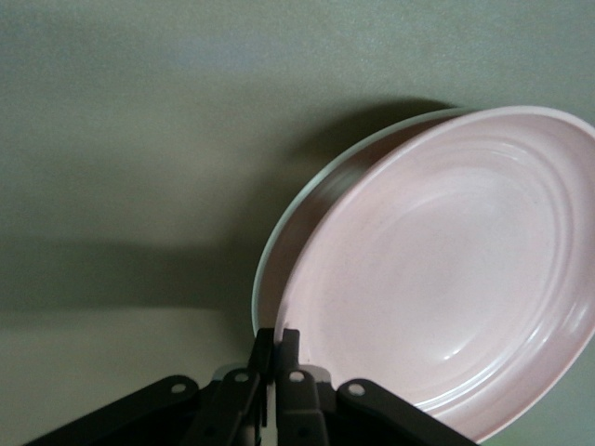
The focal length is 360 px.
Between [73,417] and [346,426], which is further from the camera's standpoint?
[73,417]

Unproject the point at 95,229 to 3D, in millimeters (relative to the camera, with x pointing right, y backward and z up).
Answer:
(-93, -163, -1)

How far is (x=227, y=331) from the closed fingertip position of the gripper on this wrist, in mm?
52

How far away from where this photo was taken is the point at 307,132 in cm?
16.5

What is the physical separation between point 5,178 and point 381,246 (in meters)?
0.168

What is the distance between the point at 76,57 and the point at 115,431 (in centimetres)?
12.8

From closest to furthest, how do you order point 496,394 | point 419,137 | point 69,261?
point 419,137
point 69,261
point 496,394

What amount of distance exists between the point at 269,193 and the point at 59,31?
101 mm

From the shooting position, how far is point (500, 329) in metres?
0.219

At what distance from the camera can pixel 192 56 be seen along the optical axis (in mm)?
141

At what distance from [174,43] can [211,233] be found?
0.084 m

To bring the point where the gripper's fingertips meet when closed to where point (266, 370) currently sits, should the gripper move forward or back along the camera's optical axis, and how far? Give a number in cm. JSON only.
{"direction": "back", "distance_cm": 3.3}

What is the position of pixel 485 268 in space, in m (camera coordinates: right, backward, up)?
(0.104, -0.202, -0.023)

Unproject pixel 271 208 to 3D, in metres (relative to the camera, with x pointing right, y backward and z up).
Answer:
(-0.014, -0.177, 0.009)

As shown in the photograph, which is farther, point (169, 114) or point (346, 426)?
point (169, 114)

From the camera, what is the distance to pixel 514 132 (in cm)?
15.5

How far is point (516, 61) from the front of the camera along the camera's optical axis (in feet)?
0.560

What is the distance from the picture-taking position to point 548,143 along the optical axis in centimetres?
16.1

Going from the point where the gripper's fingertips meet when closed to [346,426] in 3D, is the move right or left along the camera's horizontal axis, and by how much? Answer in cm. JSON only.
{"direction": "right", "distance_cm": 2.4}

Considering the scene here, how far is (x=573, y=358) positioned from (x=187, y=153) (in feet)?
0.812

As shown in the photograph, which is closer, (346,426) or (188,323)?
(346,426)

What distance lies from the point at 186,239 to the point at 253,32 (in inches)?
3.80

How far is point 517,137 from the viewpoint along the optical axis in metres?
0.158

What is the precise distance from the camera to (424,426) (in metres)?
0.096

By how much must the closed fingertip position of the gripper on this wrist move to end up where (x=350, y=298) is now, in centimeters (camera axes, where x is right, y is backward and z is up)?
(3.7, -2.5, 2.5)

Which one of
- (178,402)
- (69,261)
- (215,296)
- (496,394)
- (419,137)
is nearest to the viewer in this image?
(178,402)

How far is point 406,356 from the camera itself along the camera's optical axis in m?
0.212
